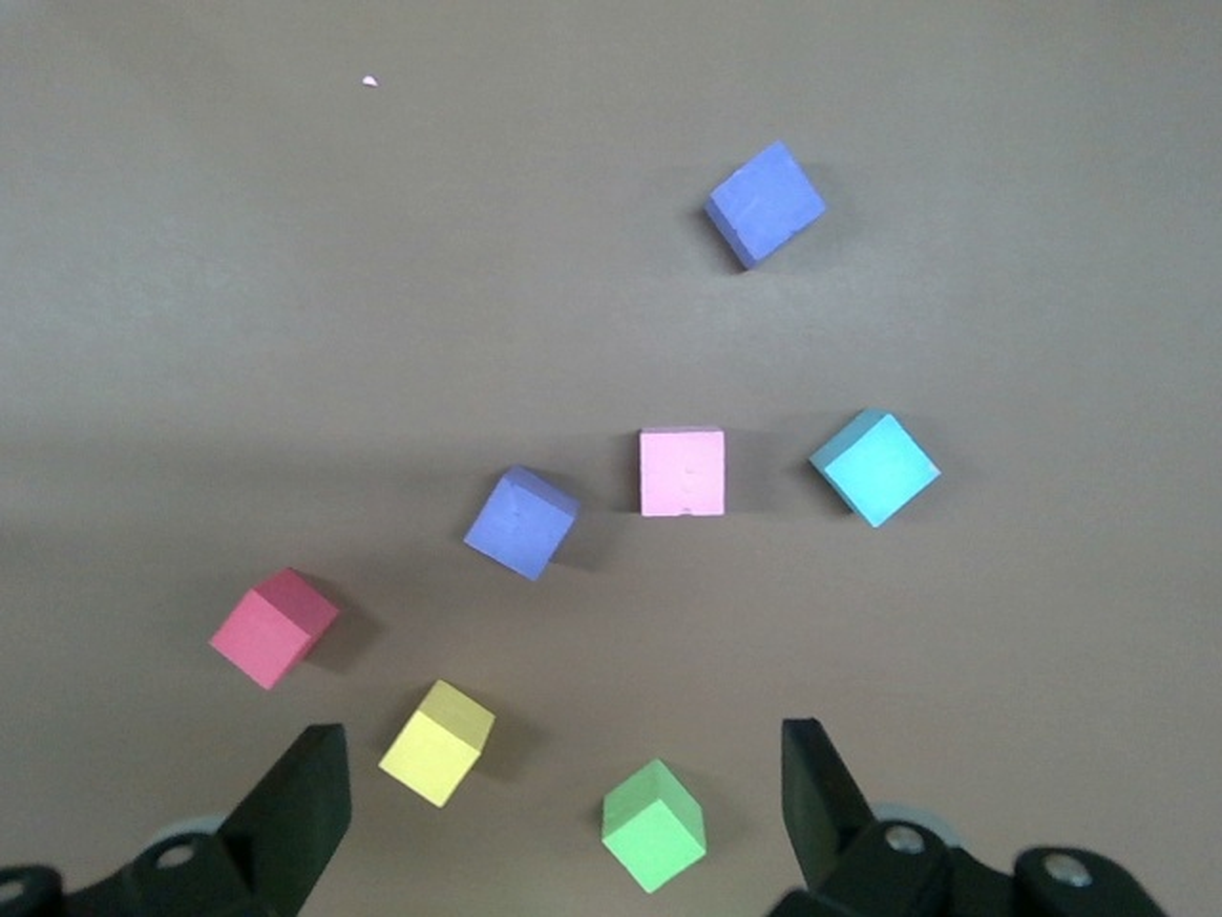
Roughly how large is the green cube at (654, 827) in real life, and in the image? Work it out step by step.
Physical span ≈ 8.1 cm
Edge pixels: (621, 786), (687, 868)
Span in the image = √((687 − 621)² + (868 − 786)²) = 105 px
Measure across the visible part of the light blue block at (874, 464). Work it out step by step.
Physical span ≈ 6.4 cm
Edge pixels: (840, 495), (909, 435)
Span in the image = √((909 − 840)² + (495 − 435)²) = 91 px
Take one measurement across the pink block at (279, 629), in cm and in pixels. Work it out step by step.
Physical span ≈ 6.3 cm
Edge pixels: (243, 600), (306, 652)
Span in the image = √((306 − 243)² + (652 − 600)²) = 82 px
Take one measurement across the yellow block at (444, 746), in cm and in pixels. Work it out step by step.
Physical span ≈ 6.0 cm
Edge pixels: (409, 722), (472, 765)
Span in the image = √((472 − 409)² + (765 − 722)²) = 76 px
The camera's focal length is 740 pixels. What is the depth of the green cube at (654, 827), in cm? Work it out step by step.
Distance = focal length × physical span ÷ span in the image = 740 × 8.1 ÷ 105 = 57.1 cm
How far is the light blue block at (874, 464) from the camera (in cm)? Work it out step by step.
Distance = focal length × physical span ÷ span in the image = 740 × 6.4 ÷ 91 = 52.0 cm
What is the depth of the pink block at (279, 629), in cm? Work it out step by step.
Distance = focal length × physical span ÷ span in the image = 740 × 6.3 ÷ 82 = 56.9 cm
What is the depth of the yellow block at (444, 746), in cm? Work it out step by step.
Distance = focal length × physical span ÷ span in the image = 740 × 6.0 ÷ 76 = 58.4 cm
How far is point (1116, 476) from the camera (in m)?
0.576
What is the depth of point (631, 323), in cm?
58.1
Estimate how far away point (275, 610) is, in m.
0.563
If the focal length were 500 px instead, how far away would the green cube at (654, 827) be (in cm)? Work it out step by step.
Distance = focal length × physical span ÷ span in the image = 500 × 8.1 ÷ 105 = 38.6 cm
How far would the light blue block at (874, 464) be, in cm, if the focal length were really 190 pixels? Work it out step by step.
Distance = focal length × physical span ÷ span in the image = 190 × 6.4 ÷ 91 = 13.4 cm
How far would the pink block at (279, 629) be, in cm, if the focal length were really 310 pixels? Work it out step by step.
Distance = focal length × physical span ÷ span in the image = 310 × 6.3 ÷ 82 = 23.8 cm
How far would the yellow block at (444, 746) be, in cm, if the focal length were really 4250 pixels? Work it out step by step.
Distance = focal length × physical span ÷ span in the image = 4250 × 6.0 ÷ 76 = 335.5 cm
